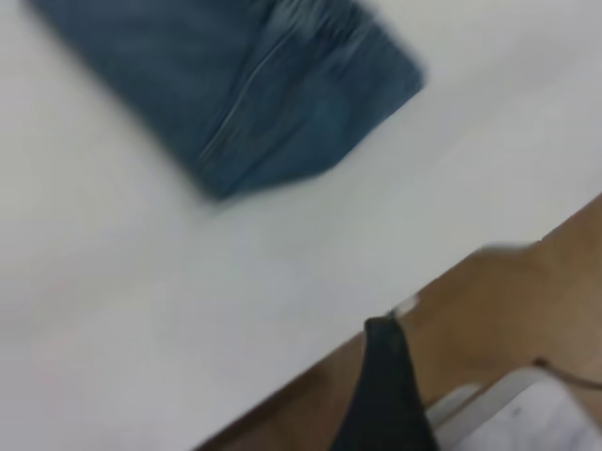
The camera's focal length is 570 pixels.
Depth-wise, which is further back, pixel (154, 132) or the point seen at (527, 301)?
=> the point seen at (527, 301)
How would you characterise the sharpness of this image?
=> Blurry throughout.
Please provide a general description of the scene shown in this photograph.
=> A piece of dark blue fabric lies on a plain white surface, extending beyond the upper left of the view. Past the edge of that surface, a brown area is visible at the lower right. A dark object and a whitish object appear near the bottom edge.
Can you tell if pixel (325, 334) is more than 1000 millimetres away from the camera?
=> nope
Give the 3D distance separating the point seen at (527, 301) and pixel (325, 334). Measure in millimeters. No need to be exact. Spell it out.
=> one thousand eighty-nine millimetres
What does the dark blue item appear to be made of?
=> It appears to be made of woven fabric, possibly denim.
